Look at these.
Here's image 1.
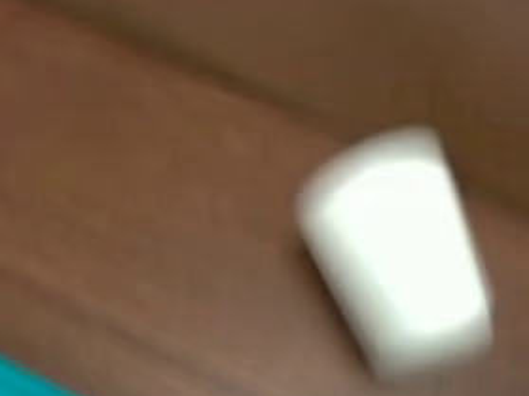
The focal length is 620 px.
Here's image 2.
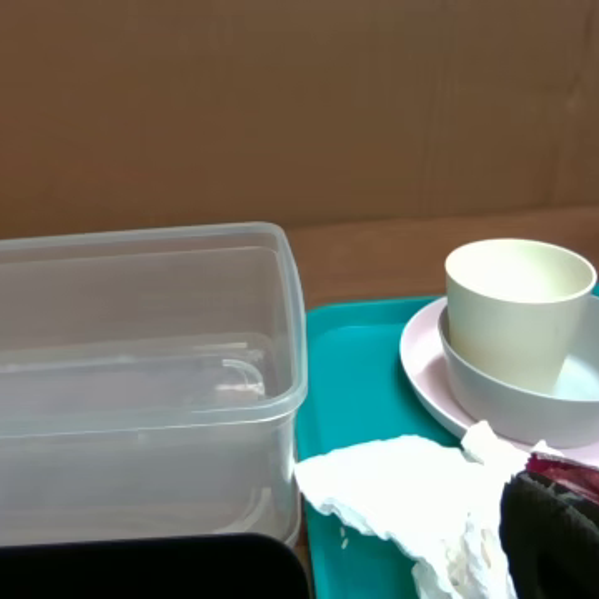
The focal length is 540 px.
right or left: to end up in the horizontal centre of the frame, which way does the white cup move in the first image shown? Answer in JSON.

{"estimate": "left"}

